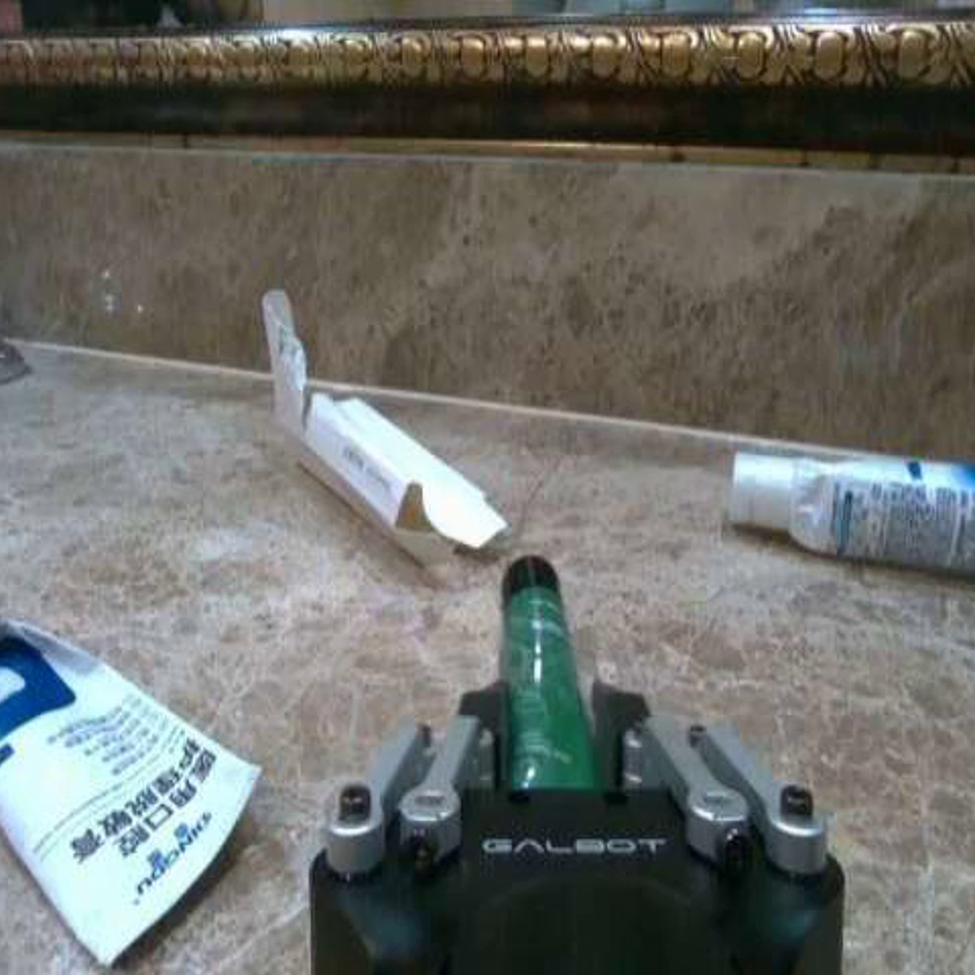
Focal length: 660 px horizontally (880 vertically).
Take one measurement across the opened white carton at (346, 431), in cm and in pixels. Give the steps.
Actual span ≈ 14.4 cm
Opposite edges: (269, 354), (461, 547)
Span in the image = √((461 − 269)² + (547 − 354)²) = 272 px
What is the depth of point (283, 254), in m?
0.475
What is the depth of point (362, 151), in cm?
43.8
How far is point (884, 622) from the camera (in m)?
0.275
